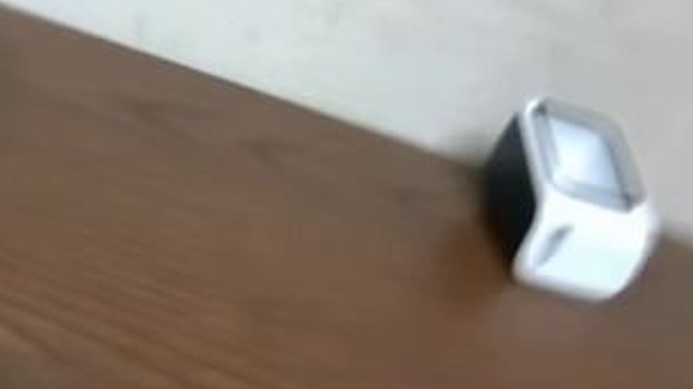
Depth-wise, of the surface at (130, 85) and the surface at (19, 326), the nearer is the surface at (19, 326).
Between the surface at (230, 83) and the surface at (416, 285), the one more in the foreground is the surface at (416, 285).
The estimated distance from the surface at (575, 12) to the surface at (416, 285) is 0.28 metres.
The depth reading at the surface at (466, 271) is 0.51 metres.
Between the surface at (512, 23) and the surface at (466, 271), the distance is 0.22 metres.
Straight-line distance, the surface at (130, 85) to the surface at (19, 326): 0.27 metres.
